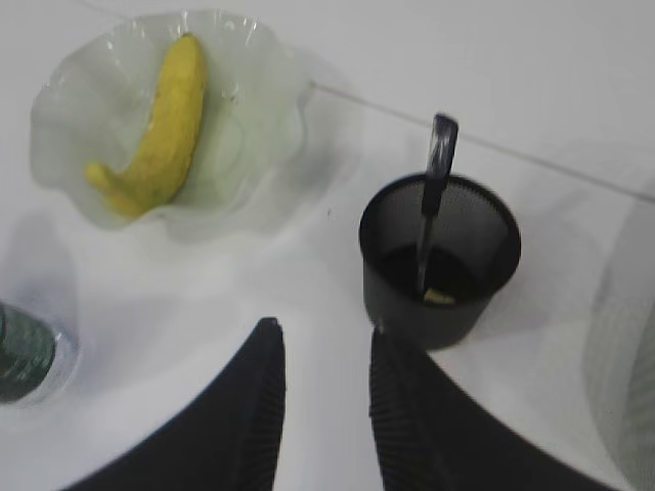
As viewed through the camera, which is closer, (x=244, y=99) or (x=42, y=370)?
(x=42, y=370)

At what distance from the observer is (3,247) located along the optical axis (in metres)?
0.406

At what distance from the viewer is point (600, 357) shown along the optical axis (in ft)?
1.068

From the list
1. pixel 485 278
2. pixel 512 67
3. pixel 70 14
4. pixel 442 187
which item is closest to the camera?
pixel 442 187

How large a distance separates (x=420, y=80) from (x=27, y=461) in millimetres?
416

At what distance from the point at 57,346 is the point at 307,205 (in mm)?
198

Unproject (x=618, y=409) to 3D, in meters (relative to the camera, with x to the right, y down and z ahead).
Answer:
(0.177, 0.112, 0.310)

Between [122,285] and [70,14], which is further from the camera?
[70,14]

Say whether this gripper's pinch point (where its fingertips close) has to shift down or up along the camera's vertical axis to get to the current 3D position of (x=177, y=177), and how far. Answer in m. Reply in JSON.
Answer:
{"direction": "up", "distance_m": 0.064}

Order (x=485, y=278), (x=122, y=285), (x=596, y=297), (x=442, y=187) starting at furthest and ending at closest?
(x=122, y=285) > (x=596, y=297) > (x=485, y=278) > (x=442, y=187)

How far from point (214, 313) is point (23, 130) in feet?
0.870

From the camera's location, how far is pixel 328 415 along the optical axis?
324 millimetres

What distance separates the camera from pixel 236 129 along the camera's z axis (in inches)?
17.12

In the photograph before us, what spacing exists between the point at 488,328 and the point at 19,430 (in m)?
0.322

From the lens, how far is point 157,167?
0.375 metres

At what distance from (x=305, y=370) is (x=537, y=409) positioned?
14.8 cm

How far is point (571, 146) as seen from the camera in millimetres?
402

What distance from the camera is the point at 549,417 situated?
31.2 cm

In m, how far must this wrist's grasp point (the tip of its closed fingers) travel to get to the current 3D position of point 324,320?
0.235

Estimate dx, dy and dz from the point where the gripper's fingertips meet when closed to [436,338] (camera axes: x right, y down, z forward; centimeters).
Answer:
(6.7, 4.3, 18.7)

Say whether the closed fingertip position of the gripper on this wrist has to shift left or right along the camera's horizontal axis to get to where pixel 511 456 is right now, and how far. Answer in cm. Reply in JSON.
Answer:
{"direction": "right", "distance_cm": 2.5}

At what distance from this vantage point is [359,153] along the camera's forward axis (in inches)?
16.45

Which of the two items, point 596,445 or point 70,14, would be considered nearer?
point 596,445

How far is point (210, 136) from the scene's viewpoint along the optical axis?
434mm

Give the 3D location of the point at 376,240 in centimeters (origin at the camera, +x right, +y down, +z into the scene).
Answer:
(2.9, 0.9, 31.6)

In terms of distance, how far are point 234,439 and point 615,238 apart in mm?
364

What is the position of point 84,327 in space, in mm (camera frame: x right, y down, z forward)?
(-178, 73, 367)
